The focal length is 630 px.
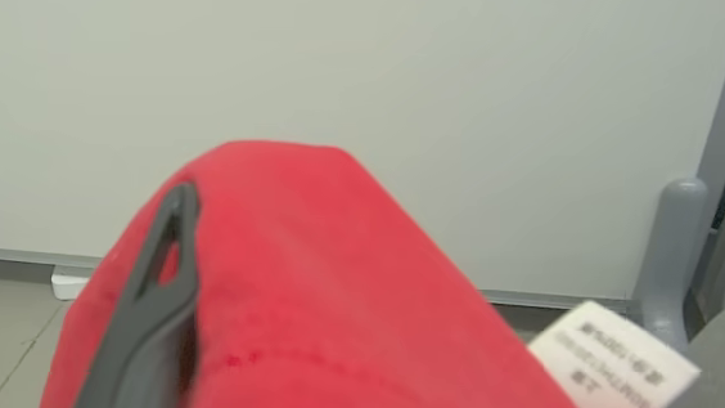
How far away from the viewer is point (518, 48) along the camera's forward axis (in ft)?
2.063

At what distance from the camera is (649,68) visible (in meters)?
0.635

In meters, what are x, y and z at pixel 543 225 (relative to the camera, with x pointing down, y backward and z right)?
(0.022, -0.746, 0.189)

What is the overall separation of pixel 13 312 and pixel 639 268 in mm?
803

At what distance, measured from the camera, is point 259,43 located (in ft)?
2.082

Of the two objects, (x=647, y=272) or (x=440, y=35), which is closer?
(x=440, y=35)

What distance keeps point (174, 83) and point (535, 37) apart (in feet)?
1.192

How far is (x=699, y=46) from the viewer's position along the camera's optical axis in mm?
622

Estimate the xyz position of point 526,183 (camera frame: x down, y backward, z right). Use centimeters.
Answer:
(-2.3, -71.6, 16.6)

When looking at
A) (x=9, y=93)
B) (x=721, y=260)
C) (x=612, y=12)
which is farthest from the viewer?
(x=721, y=260)

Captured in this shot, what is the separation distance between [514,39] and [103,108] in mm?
445

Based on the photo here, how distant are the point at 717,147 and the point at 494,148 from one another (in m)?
0.201

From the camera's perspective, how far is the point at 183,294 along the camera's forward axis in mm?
79

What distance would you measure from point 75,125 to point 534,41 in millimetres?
507

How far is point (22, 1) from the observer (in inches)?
24.28

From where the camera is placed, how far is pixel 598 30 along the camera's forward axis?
2.022 ft

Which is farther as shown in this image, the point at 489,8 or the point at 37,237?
the point at 37,237

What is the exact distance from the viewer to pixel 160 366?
0.229ft

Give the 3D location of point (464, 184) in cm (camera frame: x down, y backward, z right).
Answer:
(-2.2, -72.0, 10.5)

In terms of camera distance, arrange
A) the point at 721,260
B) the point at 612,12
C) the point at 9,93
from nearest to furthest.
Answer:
the point at 612,12 → the point at 9,93 → the point at 721,260

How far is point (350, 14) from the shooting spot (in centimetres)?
61.5

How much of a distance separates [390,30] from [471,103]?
0.112 m

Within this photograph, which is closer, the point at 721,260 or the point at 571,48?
the point at 571,48
